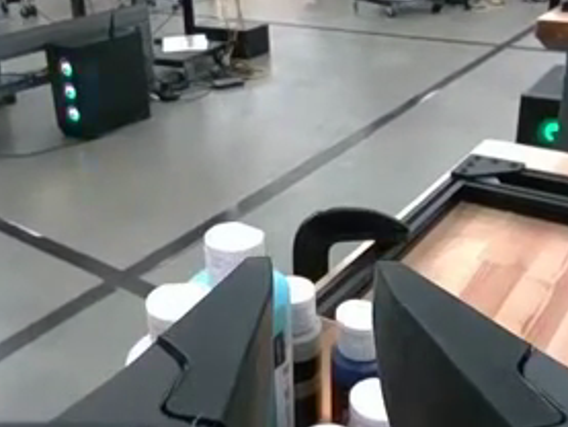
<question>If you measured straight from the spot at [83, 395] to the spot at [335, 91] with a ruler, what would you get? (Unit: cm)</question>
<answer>243.9</answer>
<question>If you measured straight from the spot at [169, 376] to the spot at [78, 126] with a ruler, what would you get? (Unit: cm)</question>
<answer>334.9</answer>
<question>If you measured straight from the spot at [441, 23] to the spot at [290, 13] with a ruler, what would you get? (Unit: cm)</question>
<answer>119.0</answer>
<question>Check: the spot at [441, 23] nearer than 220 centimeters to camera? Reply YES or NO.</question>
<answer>NO</answer>
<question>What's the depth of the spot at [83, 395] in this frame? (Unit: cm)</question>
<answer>166.2</answer>
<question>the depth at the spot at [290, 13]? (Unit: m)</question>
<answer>5.274</answer>
